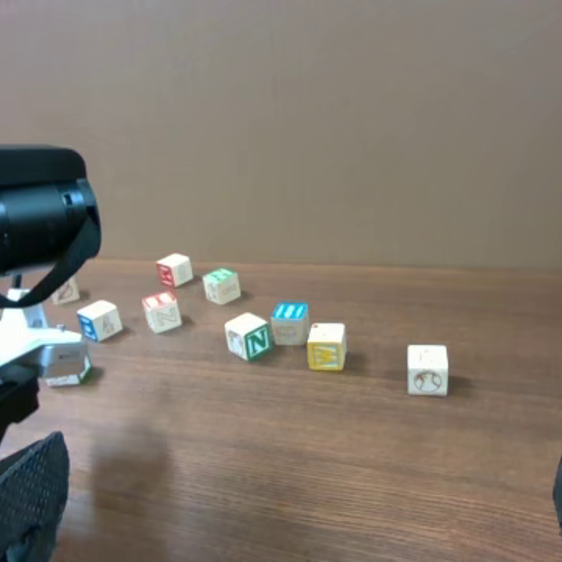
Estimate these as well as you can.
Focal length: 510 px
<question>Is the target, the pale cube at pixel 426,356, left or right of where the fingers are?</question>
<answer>right</answer>
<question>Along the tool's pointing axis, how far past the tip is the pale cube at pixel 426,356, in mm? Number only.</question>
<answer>266</answer>
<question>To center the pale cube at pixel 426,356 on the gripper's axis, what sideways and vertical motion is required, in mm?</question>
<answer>88 to the right, 149 down</answer>
